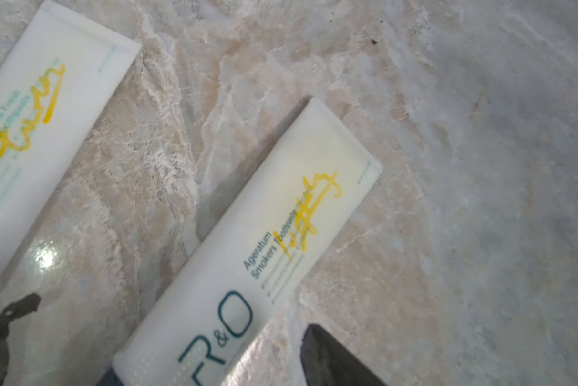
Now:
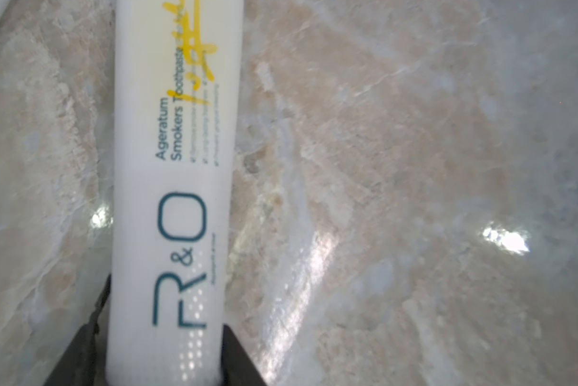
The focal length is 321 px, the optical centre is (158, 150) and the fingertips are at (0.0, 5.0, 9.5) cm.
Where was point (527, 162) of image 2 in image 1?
[451, 310]
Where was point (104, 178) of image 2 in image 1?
[145, 319]
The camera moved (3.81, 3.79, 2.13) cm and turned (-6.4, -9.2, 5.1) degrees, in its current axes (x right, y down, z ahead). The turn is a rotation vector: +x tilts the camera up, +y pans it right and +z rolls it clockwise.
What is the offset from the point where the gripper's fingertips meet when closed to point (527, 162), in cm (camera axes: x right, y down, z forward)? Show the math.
In image 1: (451, 310)
Lens distortion: small, but non-square pixels can throw off triangulation
Estimated depth ~ 11.4 cm
Right of the camera = (x - centre x) * depth / focal length = (527 - 158) * 11.4 / 321 = 13.1 cm
Down from the camera = (y - centre y) * depth / focal length = (162 - 150) * 11.4 / 321 = 0.4 cm
From the fingertips = (right, down, depth) - fingertips = (13.1, 0.4, 11.4) - (0.0, 5.0, 9.5) = (13.1, -4.6, 1.9) cm
Would the fingertips close on that exact spot? no
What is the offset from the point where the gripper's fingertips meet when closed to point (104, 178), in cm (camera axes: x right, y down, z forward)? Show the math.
In image 1: (145, 319)
Lens distortion: small
With the camera's turn undone = (145, 319) rotated by (6.4, 9.2, -5.1) degrees = (209, 275)
Parallax in x = 209 - 104 = 105 px
Pixels from centre = 209 - 158 = 51 px
Depth = (focal length * move right - pixels from centre * move ahead) / parallax = (321 * 3.81 - 51 * 2.13) / 105 = (1223.01 - 108.63) / 105 = 1114.38 / 105 = 10.6 cm
Right of the camera = (x - centre x) * depth / focal length = (104 - 158) * 10.6 / 321 = -1.8 cm
Down from the camera = (y - centre y) * depth / focal length = (178 - 150) * 10.6 / 321 = 0.9 cm
From the fingertips = (right, down, depth) - fingertips = (-1.8, 0.9, 10.6) - (0.0, 5.0, 9.5) = (-1.8, -4.1, 1.1) cm
Would the fingertips close on that exact spot? no
